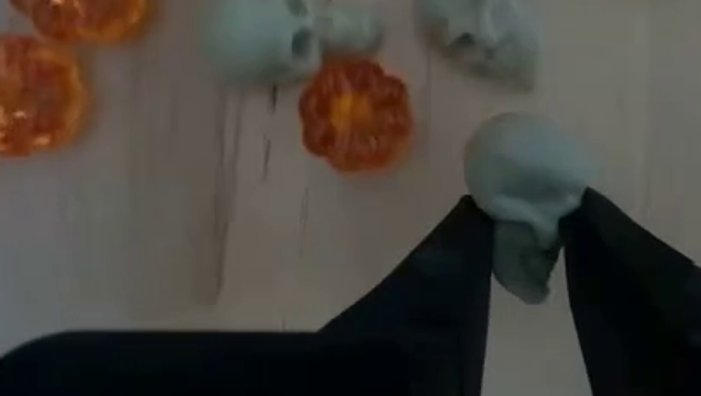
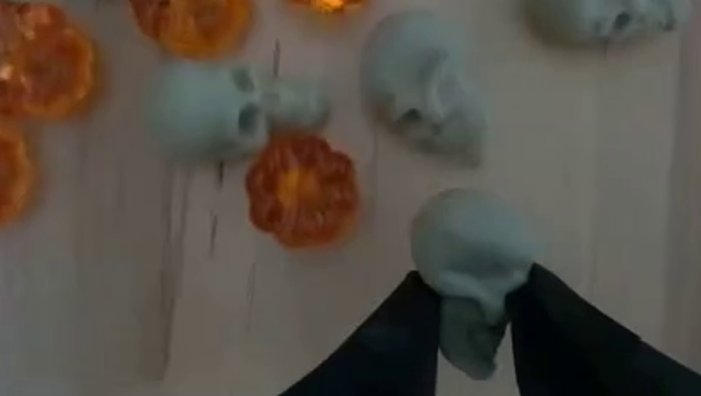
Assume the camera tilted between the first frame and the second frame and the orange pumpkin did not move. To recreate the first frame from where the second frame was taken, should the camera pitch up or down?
down

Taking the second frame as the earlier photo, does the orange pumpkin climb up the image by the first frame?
yes

